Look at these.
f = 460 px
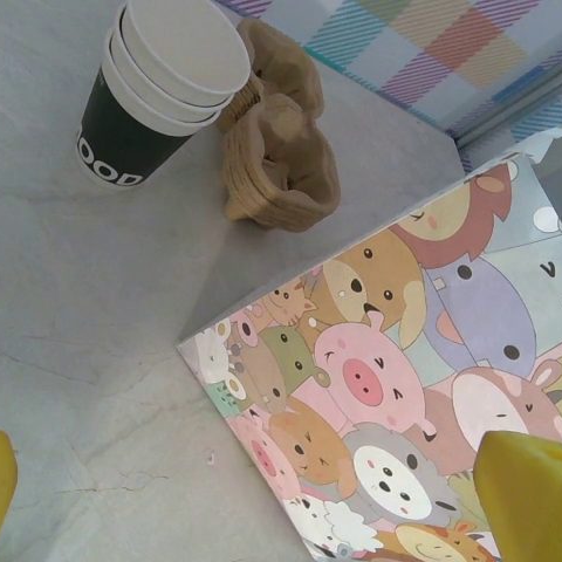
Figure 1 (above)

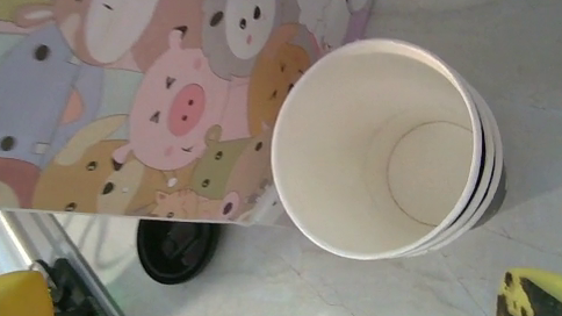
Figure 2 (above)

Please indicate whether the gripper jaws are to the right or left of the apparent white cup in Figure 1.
Right
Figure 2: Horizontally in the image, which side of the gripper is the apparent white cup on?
Right
